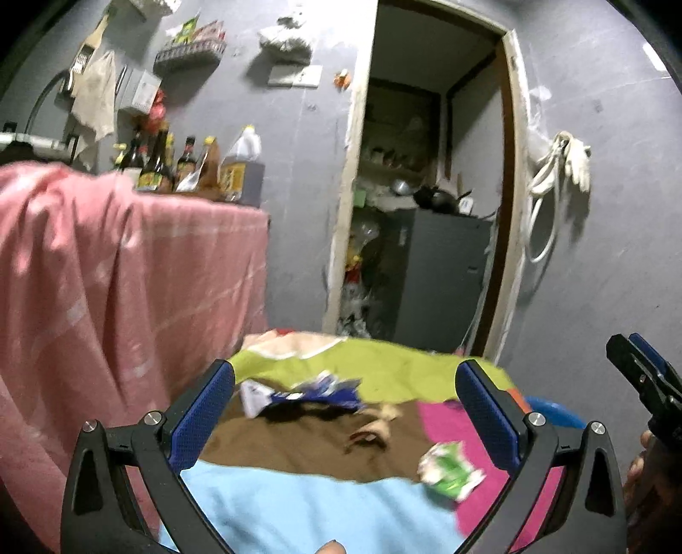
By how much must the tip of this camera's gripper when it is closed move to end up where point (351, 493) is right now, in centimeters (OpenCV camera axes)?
(0.8, 14.7, 4.6)

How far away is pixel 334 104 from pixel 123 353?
85.9cm

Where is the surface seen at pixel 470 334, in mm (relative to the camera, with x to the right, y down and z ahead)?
(697, 258, 1285)

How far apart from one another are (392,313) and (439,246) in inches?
16.82

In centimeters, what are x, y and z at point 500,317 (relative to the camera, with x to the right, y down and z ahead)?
(66.5, 12.6, 95.1)

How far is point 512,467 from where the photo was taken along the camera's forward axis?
0.165 ft

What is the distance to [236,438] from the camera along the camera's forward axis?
0.219m

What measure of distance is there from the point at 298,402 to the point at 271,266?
564 millimetres

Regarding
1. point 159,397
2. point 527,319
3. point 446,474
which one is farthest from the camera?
point 527,319

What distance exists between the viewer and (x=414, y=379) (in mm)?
390

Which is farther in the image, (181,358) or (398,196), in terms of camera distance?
(398,196)

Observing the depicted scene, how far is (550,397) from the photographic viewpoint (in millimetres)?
690

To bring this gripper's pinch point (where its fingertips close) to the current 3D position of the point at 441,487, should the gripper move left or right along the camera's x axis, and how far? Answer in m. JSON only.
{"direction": "right", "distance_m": 0.089}

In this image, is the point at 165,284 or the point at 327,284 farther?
the point at 327,284

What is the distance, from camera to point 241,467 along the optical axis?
0.607 feet

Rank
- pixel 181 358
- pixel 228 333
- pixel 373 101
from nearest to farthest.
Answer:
pixel 181 358, pixel 228 333, pixel 373 101

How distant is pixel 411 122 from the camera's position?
1875 millimetres

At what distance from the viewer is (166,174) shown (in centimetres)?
56.4

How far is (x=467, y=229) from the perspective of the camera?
4.006 feet

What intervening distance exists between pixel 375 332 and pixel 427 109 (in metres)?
1.950

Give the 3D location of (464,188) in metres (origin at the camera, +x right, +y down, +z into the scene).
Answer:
(0.844, -0.683, 1.581)

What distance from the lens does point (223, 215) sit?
362 mm

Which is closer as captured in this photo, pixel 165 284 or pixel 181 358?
pixel 165 284

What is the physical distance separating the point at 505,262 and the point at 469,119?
4.035 feet

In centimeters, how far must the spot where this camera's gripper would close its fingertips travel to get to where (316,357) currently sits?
30.4

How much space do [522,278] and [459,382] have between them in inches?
41.34

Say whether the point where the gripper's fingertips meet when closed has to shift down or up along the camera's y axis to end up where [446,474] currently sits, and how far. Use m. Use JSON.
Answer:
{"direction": "down", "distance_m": 0.136}
